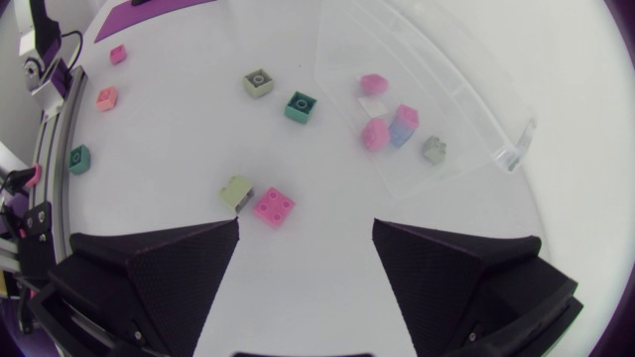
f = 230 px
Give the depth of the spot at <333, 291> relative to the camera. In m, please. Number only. 0.215
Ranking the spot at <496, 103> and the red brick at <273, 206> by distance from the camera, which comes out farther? spot at <496, 103>
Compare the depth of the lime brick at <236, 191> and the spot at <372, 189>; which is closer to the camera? lime brick at <236, 191>
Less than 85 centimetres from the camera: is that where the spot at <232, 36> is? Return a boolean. true
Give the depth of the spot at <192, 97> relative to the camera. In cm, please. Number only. 28.0
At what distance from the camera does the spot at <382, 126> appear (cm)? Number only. 24.4
